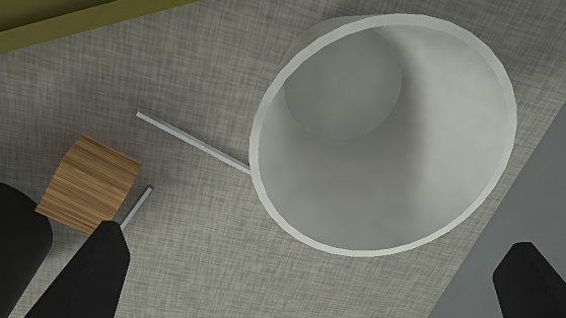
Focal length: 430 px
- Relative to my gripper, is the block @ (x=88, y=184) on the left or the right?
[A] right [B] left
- B
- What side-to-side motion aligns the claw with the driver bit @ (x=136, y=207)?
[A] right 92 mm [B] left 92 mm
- B
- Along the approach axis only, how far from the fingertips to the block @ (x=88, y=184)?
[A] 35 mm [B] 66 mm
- B
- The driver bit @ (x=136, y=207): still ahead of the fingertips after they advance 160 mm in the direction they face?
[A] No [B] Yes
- A
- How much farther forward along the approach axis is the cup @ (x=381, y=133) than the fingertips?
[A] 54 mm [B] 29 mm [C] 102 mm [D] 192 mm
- C
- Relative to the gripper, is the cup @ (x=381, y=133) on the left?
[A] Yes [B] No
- B
